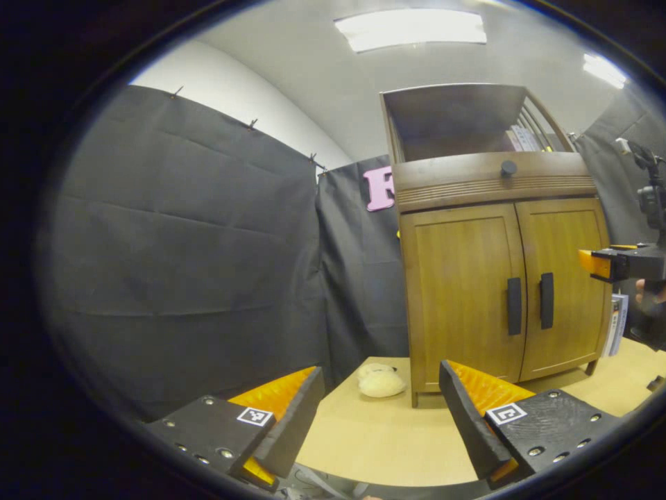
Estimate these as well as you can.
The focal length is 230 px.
Find the depth of point column 311, row 207. Answer in a sentence.
The distance from the camera to point column 311, row 207 is 1.478 m.

Estimate the distance between the camera and point column 338, row 314. Answer in a sentence.
The estimated depth of point column 338, row 314 from the camera is 1.255 m.

delta depth point column 354, row 354 vs the wooden shoe cabinet at pixel column 503, row 278? Answer in a sentence.
Relative to the camera, point column 354, row 354 is deeper than the wooden shoe cabinet at pixel column 503, row 278 by 0.848 m.

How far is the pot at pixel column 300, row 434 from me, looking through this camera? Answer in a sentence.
I can't spot any pot.

Locate a dark vertical handle with one point.
column 514, row 306

